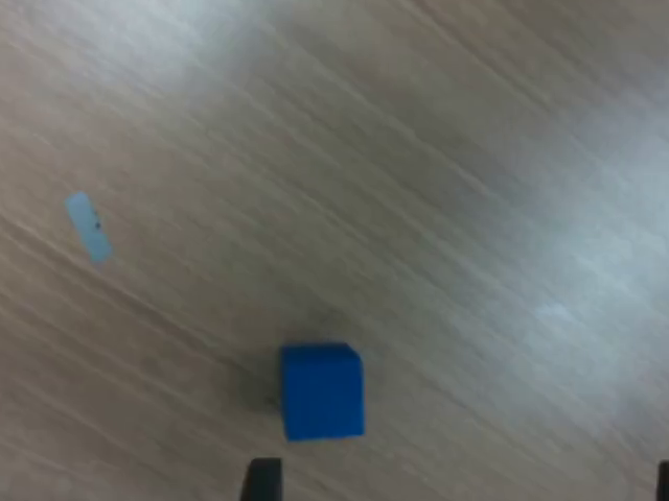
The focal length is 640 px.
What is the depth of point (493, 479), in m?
0.247
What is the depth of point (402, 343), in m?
0.237
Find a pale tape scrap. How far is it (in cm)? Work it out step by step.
Position in the image: (88, 224)
Opposite edges: (72, 194), (105, 259)
Size in pixels = sqrt((105 - 72)^2 + (259 - 194)^2) = 73 px
Physical size ≈ 2.4 cm
Distance from the camera = focal length * physical size / size in pixels = 640 * 2.4 / 73 = 21.0 cm
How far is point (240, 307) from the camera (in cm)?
22.6
